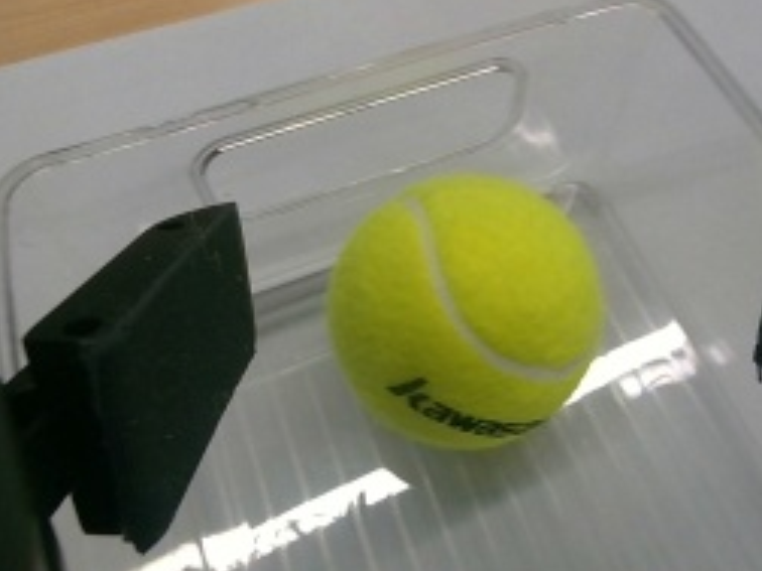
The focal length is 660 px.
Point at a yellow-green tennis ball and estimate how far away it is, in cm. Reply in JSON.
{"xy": [464, 291], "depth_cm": 14.2}
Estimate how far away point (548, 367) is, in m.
0.149
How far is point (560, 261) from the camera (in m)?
0.151
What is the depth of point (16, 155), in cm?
23.1
